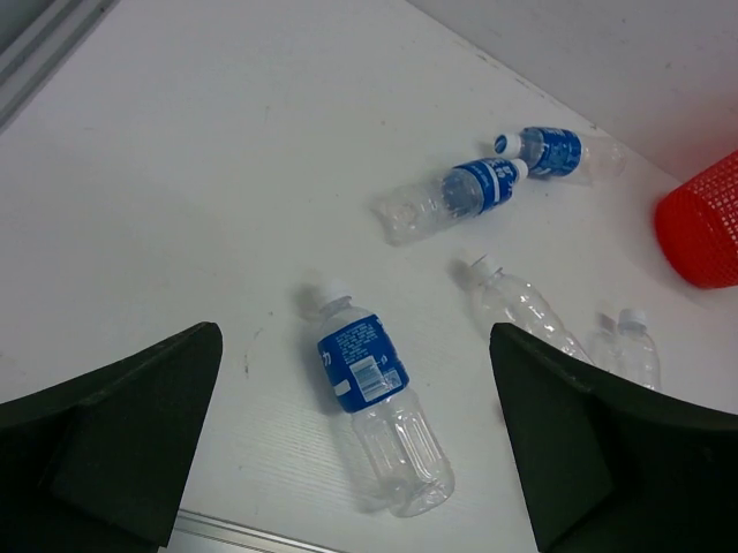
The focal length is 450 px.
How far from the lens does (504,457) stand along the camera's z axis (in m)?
0.460

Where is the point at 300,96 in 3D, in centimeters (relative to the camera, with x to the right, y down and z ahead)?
(-8.1, -21.1, 50.6)

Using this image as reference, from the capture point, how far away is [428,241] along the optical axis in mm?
511

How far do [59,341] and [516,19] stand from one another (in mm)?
677

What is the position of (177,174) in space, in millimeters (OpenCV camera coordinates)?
(-182, -101, 419)

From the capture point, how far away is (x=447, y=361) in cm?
47.0

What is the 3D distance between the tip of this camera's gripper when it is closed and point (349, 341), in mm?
227

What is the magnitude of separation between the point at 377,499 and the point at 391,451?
0.141 ft

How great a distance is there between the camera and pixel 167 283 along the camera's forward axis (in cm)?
38.4

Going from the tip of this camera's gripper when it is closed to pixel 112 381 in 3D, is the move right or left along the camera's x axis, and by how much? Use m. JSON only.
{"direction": "left", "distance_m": 0.049}

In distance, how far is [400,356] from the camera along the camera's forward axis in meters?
0.450

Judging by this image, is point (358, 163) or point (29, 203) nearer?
point (29, 203)

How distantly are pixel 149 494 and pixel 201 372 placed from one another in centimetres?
3.8

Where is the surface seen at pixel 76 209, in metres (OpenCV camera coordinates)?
(-0.248, -0.062, 0.374)

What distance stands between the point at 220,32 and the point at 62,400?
51.6 cm

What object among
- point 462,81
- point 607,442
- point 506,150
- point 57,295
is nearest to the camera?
point 607,442

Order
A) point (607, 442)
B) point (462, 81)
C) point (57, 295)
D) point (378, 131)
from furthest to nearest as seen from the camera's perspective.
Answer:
point (462, 81) → point (378, 131) → point (57, 295) → point (607, 442)

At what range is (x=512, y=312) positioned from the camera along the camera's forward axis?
52.0 centimetres

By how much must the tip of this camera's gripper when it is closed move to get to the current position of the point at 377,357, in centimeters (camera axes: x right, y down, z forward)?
(1.0, 4.6, 22.3)

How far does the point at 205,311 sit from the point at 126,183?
0.136m

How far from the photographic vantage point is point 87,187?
0.383m

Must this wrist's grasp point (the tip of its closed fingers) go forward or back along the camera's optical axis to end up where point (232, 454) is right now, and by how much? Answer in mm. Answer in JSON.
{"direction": "forward", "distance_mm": 212}

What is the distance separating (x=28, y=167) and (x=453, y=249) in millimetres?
414

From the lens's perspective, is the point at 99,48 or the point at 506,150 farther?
the point at 506,150

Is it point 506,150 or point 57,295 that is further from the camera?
point 506,150

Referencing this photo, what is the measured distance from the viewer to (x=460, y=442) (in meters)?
0.446

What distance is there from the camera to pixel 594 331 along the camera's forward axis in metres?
0.572
